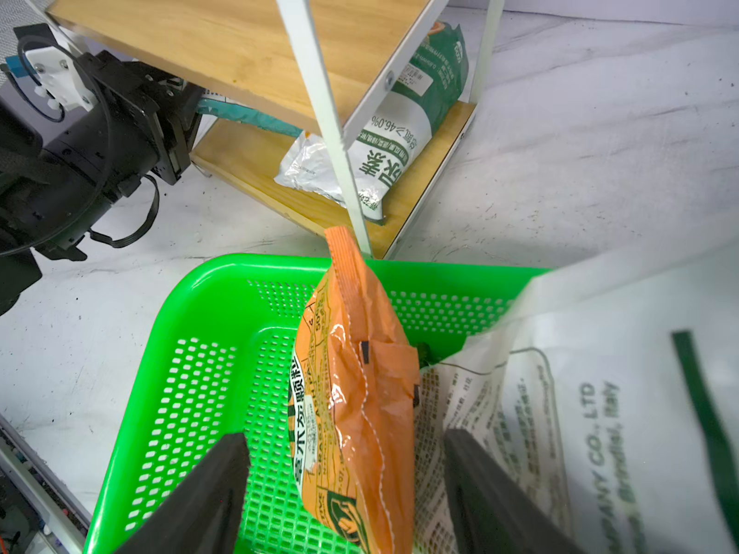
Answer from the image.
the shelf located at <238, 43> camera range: 16cm
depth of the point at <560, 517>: 8cm
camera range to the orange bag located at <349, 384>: 14cm
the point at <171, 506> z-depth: 6cm
